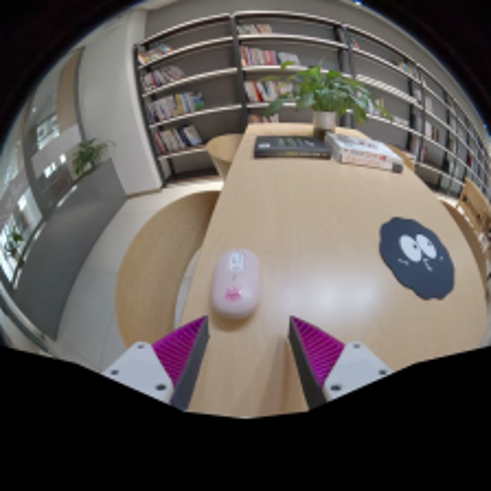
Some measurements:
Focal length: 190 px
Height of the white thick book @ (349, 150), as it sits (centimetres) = 5.3
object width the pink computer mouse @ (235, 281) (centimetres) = 5.3
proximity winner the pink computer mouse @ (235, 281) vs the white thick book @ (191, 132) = pink computer mouse
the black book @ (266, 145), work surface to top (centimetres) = 3.2
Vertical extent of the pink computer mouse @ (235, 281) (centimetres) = 3.4
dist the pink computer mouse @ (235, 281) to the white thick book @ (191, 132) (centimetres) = 217.3
